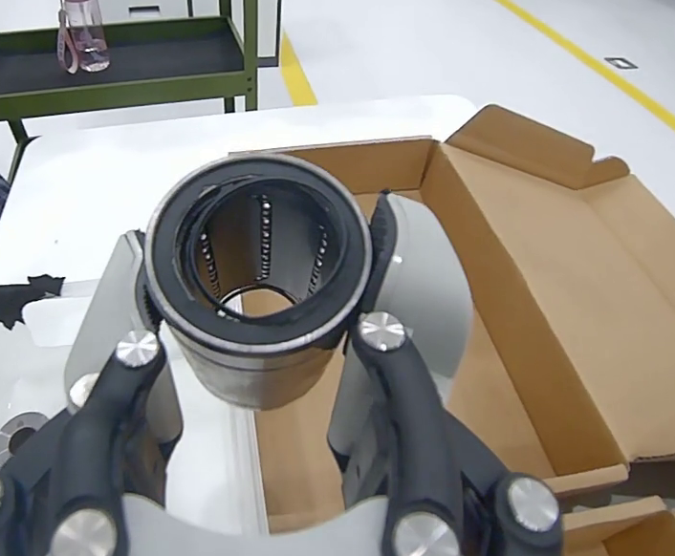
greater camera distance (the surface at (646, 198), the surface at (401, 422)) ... The surface at (646, 198).
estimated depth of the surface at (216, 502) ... 12.1 inches.
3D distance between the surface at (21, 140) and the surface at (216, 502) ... 51.2 inches.
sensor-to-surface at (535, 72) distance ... 80.8 inches.
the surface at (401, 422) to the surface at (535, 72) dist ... 92.7 inches.
